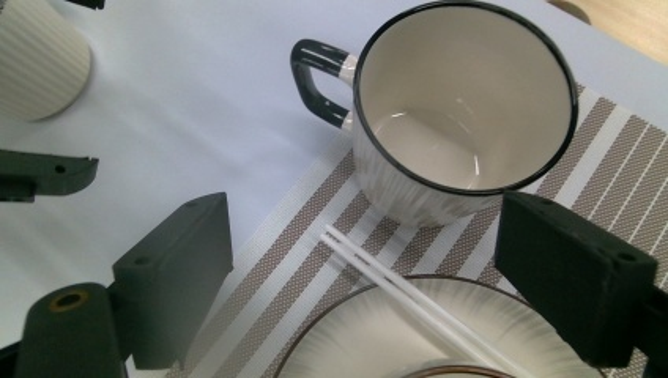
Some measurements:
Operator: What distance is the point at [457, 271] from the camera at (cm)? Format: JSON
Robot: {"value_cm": 21.3}
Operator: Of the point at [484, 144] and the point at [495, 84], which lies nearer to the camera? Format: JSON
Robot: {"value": "point at [495, 84]"}
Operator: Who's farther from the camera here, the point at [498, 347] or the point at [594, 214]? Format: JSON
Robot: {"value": "point at [594, 214]"}
